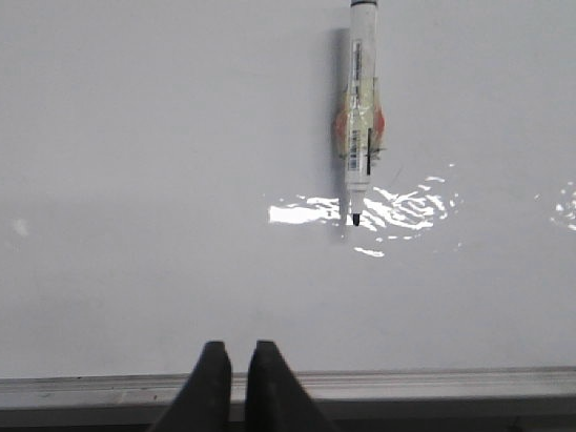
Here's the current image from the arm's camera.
- Fingers up or down in cam image for the white marker: up
- measured depth of the white marker (centimetres): 30
- sideways move to the white marker (centimetres; use signs: + is left): -7
